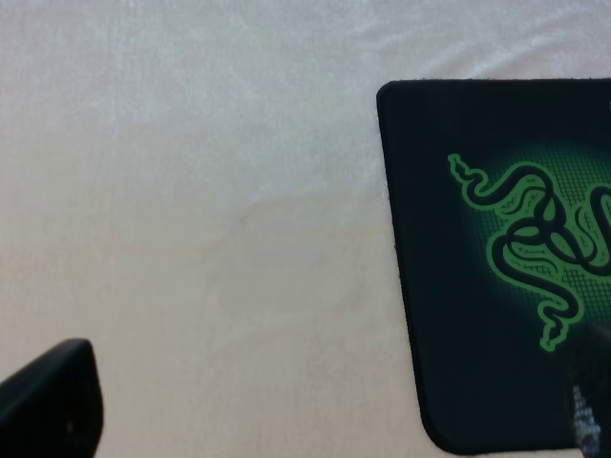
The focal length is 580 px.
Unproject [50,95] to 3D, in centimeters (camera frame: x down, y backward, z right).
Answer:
(-10.2, -43.7, -19.5)

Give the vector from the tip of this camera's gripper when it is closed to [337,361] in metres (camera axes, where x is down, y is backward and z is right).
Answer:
(0.047, -0.223, 0.012)

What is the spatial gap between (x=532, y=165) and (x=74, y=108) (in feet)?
1.105

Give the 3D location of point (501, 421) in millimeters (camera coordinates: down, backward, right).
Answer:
(107, -331, 108)

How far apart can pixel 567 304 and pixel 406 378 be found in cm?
11.5

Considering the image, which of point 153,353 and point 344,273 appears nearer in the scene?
point 153,353

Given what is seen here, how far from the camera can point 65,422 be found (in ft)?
0.351

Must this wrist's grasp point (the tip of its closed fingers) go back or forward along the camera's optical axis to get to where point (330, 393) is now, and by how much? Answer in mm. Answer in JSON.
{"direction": "forward", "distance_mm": 214}

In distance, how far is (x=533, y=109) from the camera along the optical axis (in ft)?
1.467

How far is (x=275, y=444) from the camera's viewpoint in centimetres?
32.2

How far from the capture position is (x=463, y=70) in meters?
0.467

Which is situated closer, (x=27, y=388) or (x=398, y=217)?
(x=27, y=388)

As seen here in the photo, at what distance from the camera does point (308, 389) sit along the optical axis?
33.8 centimetres

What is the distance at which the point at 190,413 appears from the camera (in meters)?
0.328

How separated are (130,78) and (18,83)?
0.082 meters

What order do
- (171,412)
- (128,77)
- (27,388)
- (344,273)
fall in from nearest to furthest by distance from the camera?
(27,388), (171,412), (344,273), (128,77)

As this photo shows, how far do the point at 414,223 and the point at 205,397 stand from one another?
0.175 m

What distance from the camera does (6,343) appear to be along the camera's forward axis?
13.52 inches

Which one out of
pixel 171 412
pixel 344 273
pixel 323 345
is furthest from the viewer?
pixel 344 273

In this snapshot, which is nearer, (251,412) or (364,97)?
(251,412)

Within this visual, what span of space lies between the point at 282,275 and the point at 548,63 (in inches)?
11.29

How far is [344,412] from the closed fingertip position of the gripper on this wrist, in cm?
22.2

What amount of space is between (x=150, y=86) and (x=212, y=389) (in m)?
0.240

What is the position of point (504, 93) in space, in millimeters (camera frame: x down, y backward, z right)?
(-108, -454, 151)

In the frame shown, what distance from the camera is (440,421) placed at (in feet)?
1.082

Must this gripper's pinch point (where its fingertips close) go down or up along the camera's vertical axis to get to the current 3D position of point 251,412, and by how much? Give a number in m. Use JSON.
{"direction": "down", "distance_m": 0.072}

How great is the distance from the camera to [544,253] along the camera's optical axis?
384 mm
